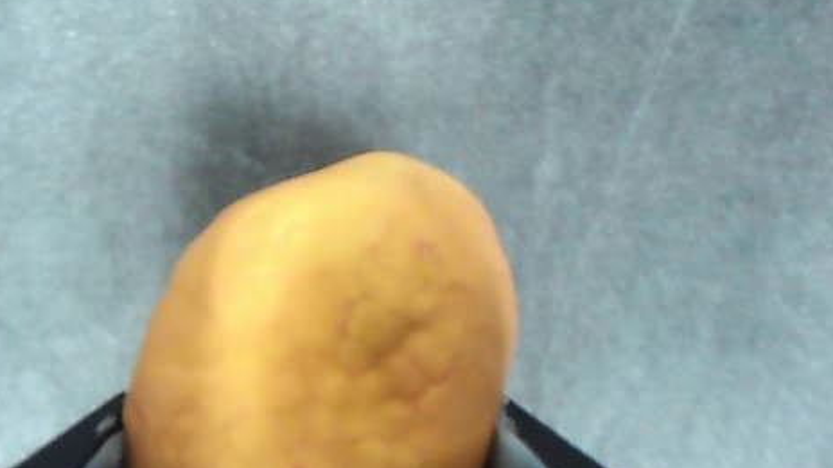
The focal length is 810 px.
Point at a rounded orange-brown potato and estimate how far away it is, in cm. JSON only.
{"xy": [316, 391], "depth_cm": 9.8}
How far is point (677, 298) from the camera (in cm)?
16.3
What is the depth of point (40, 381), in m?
0.17
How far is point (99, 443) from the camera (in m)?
0.11
